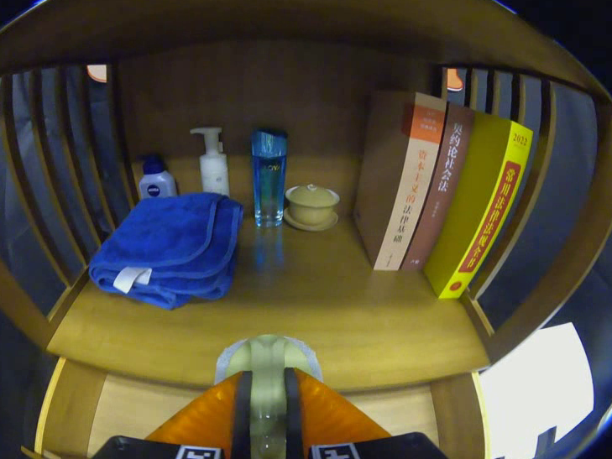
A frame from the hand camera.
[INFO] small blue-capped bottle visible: yes
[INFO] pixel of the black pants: no black pants in this image
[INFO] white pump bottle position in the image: (213, 162)
